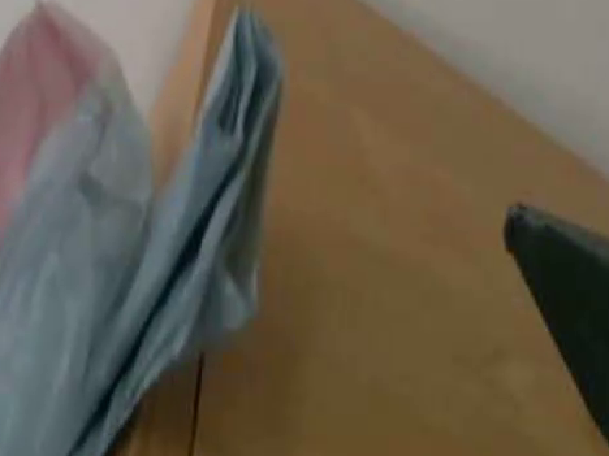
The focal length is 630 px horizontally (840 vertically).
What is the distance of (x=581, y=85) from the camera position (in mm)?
455

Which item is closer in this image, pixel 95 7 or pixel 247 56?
pixel 247 56

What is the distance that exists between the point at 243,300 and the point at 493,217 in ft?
0.68

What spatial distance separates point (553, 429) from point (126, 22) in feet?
1.01

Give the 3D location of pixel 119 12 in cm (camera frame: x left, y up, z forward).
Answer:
(12.3, 10.8, 40.3)

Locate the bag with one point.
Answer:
[99,281]

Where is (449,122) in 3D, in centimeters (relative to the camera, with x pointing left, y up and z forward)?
(-7.7, 4.4, 36.0)

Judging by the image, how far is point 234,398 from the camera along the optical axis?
15.2 centimetres

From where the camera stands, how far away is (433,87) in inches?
15.01

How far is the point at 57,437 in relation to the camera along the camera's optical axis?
13.9 centimetres

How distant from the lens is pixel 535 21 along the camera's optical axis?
17.02 inches

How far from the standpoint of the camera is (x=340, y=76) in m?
0.31

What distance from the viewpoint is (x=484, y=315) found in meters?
0.25

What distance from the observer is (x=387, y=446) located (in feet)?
0.58

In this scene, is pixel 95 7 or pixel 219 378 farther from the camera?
pixel 95 7

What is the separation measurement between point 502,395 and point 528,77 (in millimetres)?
265

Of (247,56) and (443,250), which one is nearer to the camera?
(247,56)

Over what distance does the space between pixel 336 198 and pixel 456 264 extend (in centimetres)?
5.6
